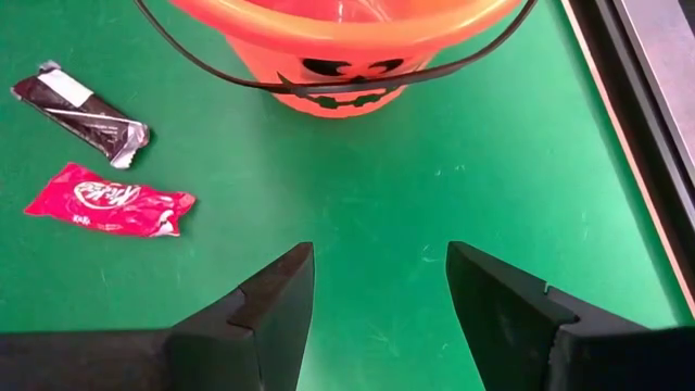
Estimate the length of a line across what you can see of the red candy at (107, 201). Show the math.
Actual size ≈ 8.1 cm
Edges: (45, 187), (179, 219)
Size in the image = √((179 − 45)² + (219 − 187)²) = 138 px
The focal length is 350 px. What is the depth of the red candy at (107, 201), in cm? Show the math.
Distance = focal length × actual size / size in the image = 350 × 8.1 / 138 = 20.5 cm
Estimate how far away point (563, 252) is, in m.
0.231
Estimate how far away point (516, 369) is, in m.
0.071
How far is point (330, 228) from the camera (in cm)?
22.1
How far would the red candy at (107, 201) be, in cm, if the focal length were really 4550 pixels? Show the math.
Distance = focal length × actual size / size in the image = 4550 × 8.1 / 138 = 267.1 cm
